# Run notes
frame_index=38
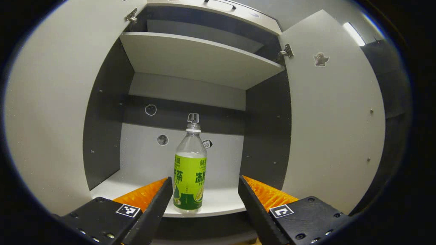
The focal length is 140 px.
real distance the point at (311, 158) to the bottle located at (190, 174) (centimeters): 25.9
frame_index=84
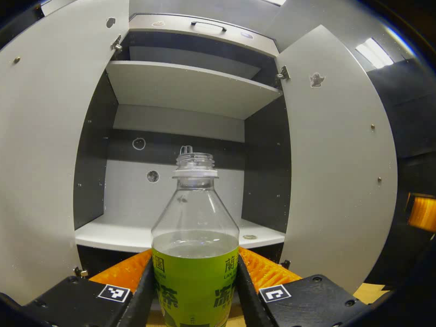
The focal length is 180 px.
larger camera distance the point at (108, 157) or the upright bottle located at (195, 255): point at (108, 157)
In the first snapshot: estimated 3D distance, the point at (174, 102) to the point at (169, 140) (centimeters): 15.6
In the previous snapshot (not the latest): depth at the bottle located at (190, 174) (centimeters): 21.4
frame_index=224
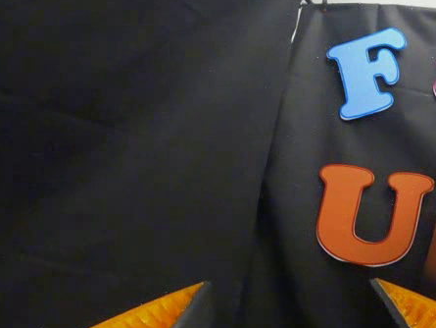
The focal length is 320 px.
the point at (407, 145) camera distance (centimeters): 79.8
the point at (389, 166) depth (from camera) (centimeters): 82.1
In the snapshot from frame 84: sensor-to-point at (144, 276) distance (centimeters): 8.1
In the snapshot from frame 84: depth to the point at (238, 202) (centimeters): 62.1
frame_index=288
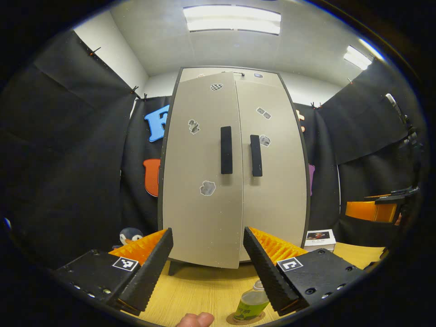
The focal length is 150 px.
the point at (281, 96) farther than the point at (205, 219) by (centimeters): 14.5
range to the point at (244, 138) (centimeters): 48.6
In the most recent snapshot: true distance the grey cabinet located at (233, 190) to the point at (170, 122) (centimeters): 37.4
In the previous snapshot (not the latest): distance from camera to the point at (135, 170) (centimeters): 65.3
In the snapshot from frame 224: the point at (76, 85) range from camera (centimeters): 54.1
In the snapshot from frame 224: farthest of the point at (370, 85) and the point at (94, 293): point at (370, 85)
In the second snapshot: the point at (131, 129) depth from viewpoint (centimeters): 50.7
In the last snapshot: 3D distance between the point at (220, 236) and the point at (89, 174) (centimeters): 82.9
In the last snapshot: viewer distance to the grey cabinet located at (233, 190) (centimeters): 40.7
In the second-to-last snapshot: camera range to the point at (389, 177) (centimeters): 80.2
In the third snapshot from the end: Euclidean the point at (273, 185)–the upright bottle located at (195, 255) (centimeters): 41.0
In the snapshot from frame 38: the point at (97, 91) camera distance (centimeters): 18.7
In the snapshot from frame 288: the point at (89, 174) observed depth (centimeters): 61.5
